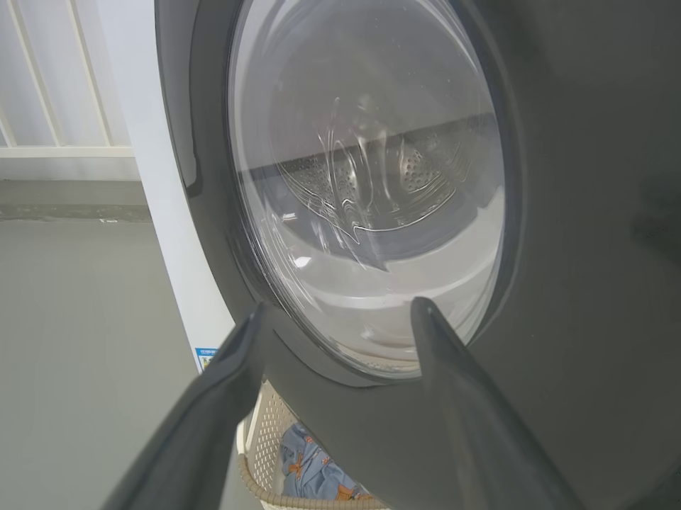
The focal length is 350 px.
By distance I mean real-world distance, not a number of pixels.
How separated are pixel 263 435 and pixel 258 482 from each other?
64mm

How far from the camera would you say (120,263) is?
993mm

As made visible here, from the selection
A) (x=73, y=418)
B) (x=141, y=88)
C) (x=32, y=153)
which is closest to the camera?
(x=141, y=88)

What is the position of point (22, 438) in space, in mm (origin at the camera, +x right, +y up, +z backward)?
(-513, -297, -566)

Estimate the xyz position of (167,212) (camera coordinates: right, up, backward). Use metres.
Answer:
(-0.221, 0.054, -0.455)

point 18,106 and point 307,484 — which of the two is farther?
point 18,106

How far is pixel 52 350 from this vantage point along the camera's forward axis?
72.6cm

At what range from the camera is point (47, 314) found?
0.816m

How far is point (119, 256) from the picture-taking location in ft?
3.364

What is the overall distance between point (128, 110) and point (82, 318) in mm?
633

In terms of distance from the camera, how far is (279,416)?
0.555 m

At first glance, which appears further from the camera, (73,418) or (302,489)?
(73,418)

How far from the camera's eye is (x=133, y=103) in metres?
0.383

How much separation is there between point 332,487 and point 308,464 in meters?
0.044

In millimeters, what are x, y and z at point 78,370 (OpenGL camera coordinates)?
(-504, -223, -686)

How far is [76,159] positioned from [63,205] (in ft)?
0.555

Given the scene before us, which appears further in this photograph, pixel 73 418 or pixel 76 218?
pixel 76 218

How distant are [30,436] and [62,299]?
1.258ft

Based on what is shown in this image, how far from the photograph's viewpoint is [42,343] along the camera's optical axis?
74.2 cm

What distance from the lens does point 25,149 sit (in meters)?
1.070

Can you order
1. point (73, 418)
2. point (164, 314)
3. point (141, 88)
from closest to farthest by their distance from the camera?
point (141, 88), point (73, 418), point (164, 314)

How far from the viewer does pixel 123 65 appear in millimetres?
361

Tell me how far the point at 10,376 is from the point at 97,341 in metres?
0.152
